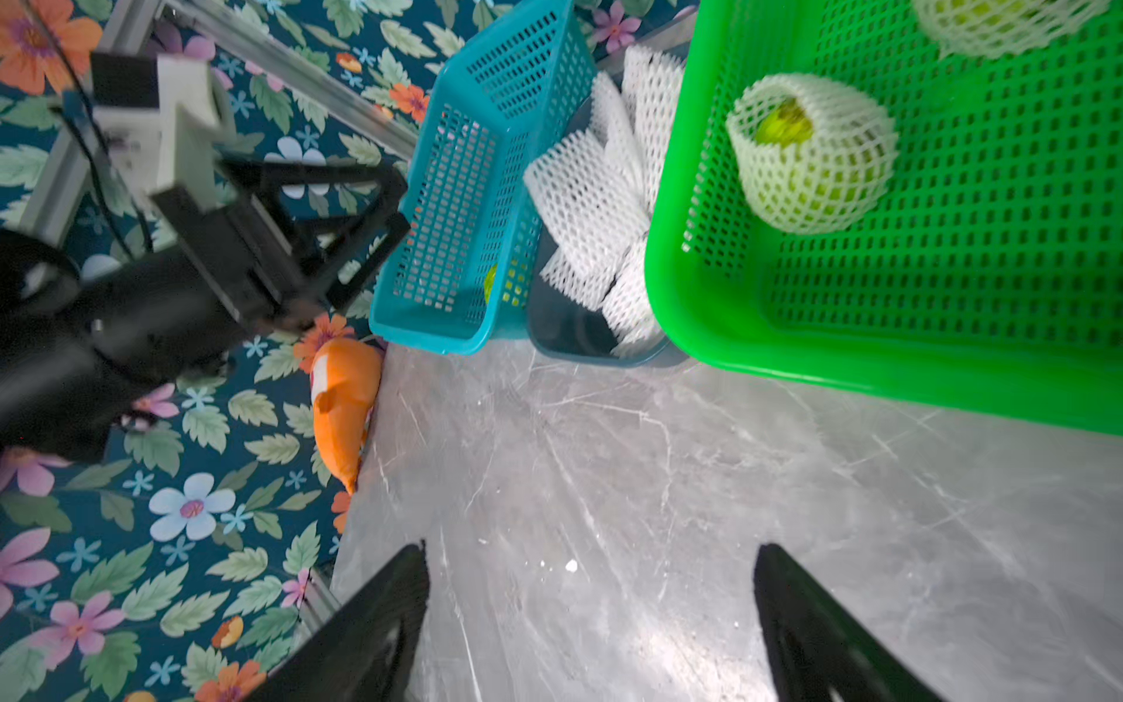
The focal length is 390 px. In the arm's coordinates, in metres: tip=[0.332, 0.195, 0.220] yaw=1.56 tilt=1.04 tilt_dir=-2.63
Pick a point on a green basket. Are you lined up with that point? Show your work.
Green basket: at (910, 375)
Spot straight below the gripper: (801, 534)
Offset right in the picture ≈ 0.072 m
Offset up in the picture ≈ 0.058 m
Picture right, in the arm's axes = (cos(yaw), sin(yaw)) = (cos(1.56), sin(1.56)) = (0.011, 1.000)
Picture up, in the arm's axes = (-sin(yaw), cos(yaw)) = (-1.000, 0.011)
Move = offset right · picture right + offset up · picture up = 0.072 · (0.011, 1.000) + 0.058 · (-1.000, 0.011) = (-0.057, 0.073) m
Goal = tip + move = (0.332, 0.195) + (-0.057, 0.073) = (0.275, 0.268) m
Distance to move = √((-0.057)² + 0.073²) = 0.093 m
Lined up (within 0.02 m)? 0.093 ≥ 0.02, so no
